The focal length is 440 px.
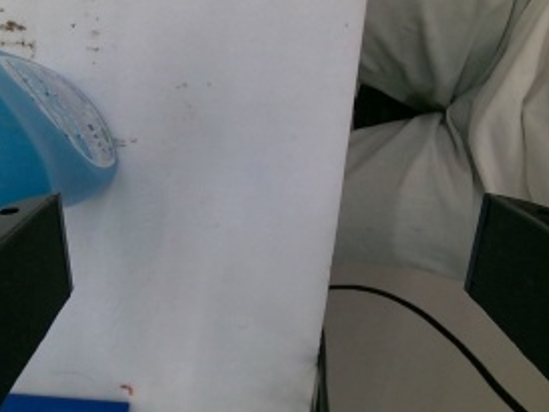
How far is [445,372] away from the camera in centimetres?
119.4

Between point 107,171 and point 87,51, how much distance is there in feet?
0.292

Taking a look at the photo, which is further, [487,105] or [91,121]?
[487,105]

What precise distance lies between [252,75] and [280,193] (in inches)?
3.40

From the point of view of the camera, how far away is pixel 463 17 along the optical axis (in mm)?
439

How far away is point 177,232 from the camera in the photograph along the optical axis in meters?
0.312

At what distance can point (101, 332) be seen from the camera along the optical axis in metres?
0.315

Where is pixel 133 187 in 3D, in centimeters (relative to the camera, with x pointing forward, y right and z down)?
(30.2, -10.0, -1.3)

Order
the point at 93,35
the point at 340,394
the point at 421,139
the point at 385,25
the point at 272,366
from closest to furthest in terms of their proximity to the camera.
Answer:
the point at 93,35 < the point at 272,366 < the point at 385,25 < the point at 421,139 < the point at 340,394

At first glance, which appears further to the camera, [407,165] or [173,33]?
[407,165]

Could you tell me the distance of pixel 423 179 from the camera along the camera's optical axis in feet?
1.518

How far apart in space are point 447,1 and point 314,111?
224mm

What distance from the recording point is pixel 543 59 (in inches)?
16.33

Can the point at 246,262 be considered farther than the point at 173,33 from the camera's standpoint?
Yes

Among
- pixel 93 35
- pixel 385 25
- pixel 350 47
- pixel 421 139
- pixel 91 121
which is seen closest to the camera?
pixel 91 121

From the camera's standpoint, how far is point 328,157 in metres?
0.322

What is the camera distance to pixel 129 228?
1.004ft

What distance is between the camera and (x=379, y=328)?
3.754 feet

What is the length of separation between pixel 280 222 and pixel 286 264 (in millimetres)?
33

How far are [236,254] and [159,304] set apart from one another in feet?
0.224

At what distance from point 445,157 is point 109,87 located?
1.122 feet

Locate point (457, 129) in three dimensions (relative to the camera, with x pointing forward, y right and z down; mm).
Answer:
(484, 193, -82)

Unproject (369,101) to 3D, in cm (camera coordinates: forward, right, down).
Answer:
(56.8, 11.8, -13.3)
